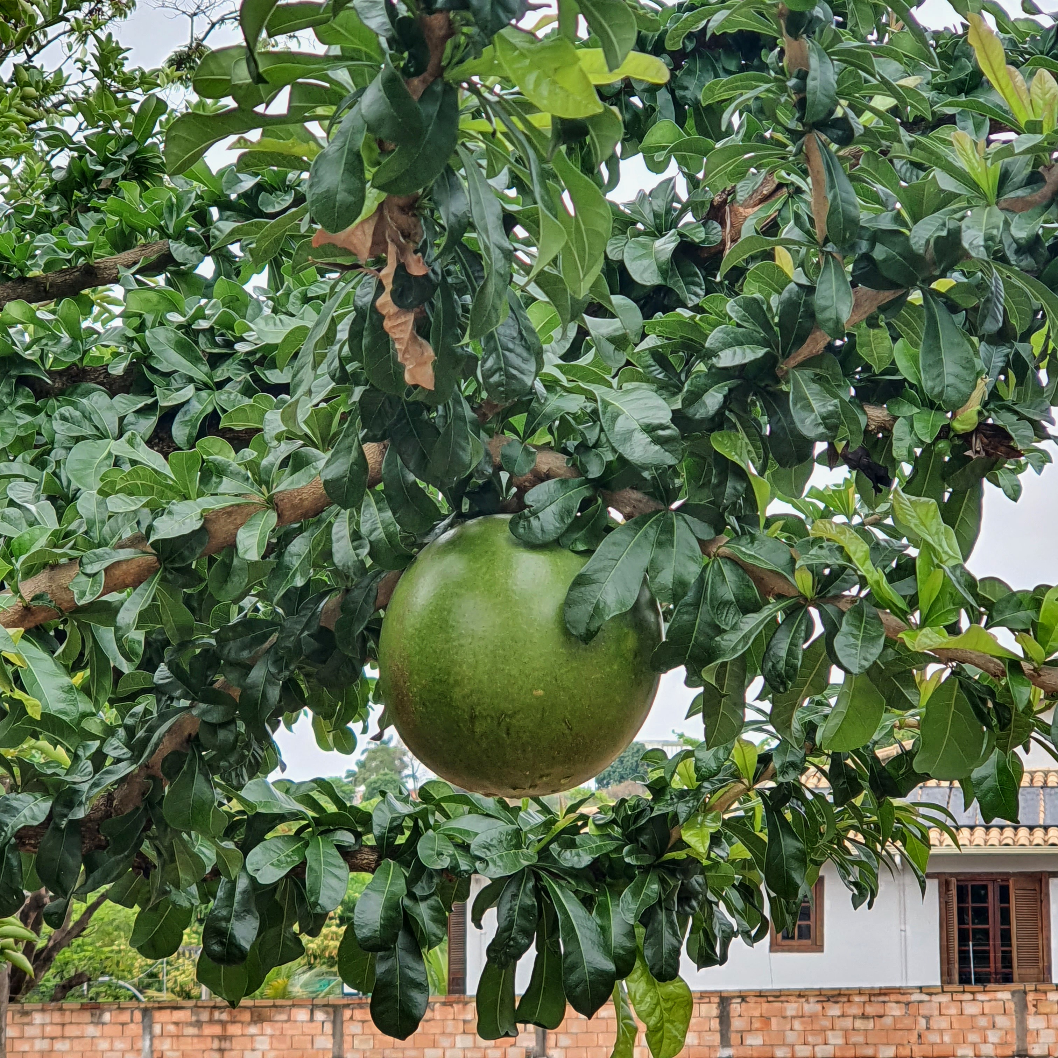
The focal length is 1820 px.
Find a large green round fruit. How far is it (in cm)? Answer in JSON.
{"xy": [510, 665], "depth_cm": 147.6}
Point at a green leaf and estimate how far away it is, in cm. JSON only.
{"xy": [491, 251], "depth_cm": 123.3}
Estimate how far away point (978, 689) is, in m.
1.458
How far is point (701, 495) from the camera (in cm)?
160.2
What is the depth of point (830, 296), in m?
1.452
